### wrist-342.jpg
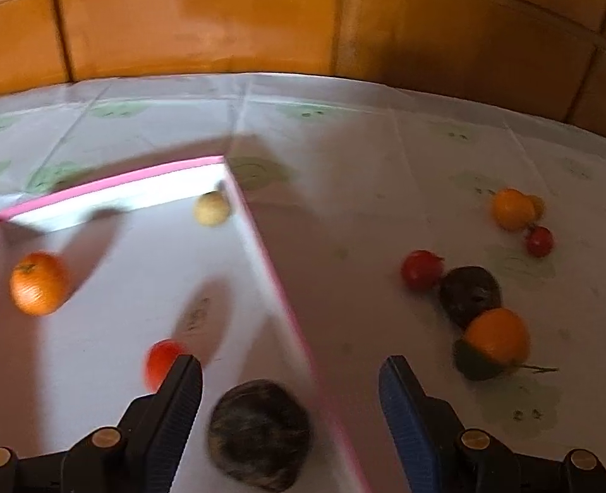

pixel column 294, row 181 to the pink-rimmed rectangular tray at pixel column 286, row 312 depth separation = 12 cm
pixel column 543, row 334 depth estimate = 23 cm
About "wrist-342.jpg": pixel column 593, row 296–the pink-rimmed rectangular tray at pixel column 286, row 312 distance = 27 cm
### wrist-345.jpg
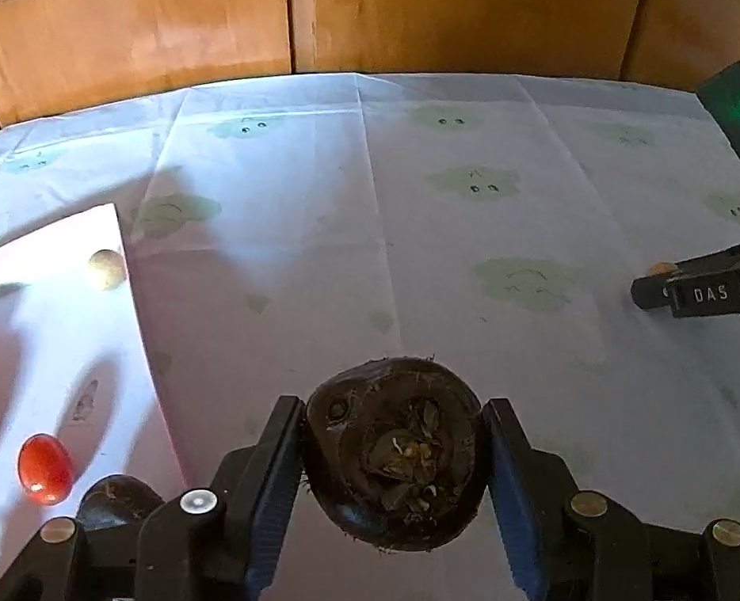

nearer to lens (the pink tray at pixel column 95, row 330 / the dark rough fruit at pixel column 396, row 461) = the dark rough fruit
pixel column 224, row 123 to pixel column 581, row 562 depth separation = 31 cm
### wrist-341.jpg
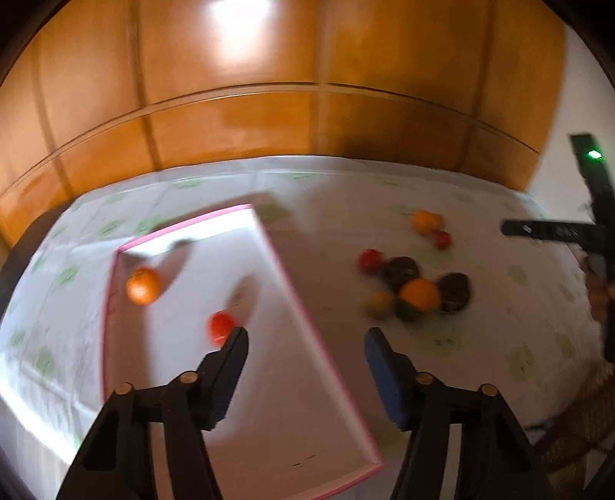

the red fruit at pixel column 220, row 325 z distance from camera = 17 cm
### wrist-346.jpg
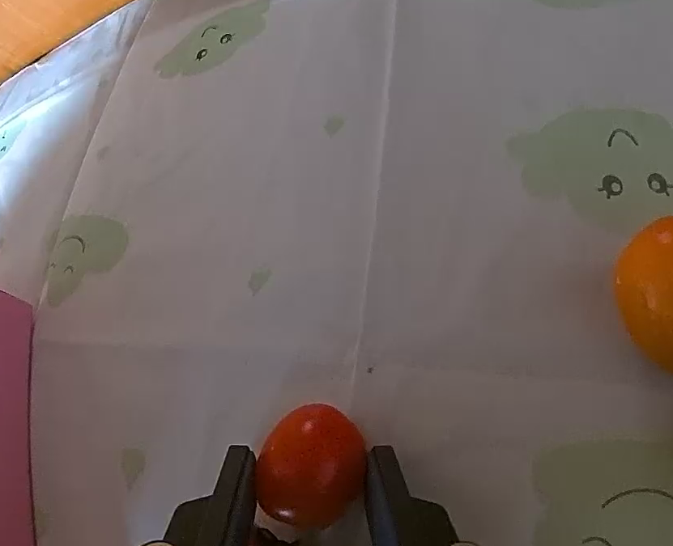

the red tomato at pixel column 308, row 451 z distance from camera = 10 cm
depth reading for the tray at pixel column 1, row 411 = 16 cm
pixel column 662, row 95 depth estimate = 12 cm
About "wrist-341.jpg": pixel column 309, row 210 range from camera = 32 cm
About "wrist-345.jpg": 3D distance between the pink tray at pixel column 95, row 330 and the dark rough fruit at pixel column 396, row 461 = 20 cm
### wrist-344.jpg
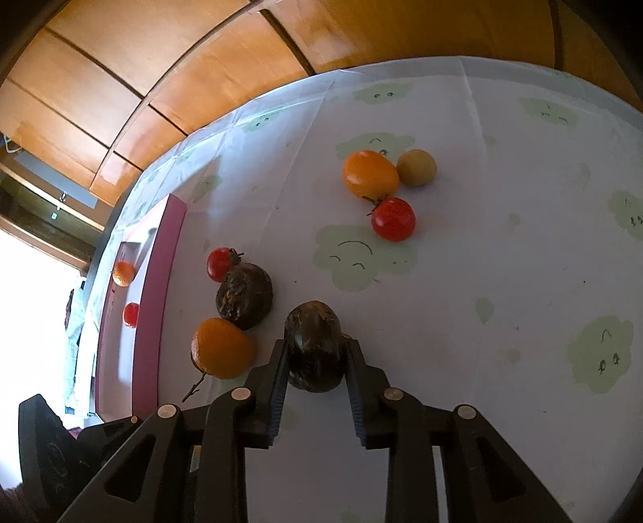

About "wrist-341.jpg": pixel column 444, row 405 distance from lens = 6 cm
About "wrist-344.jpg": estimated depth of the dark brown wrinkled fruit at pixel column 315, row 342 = 10 cm
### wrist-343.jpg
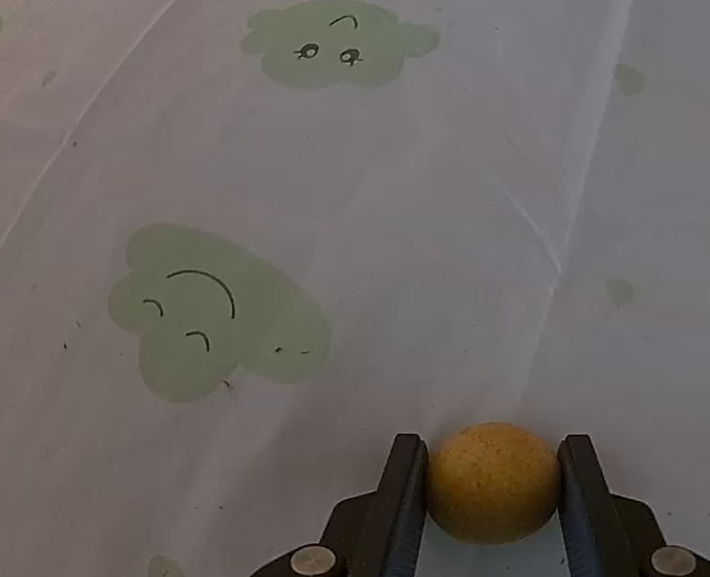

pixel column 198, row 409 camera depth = 14 cm
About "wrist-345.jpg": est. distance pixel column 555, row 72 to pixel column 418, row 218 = 33 cm
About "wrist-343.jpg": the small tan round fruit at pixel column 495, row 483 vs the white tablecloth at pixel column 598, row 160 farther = the white tablecloth
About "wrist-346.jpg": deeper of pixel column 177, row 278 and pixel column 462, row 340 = pixel column 177, row 278
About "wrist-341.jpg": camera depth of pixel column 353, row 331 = 20 cm
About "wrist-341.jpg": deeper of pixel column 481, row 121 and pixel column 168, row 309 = pixel column 481, row 121
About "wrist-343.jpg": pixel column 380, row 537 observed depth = 8 cm
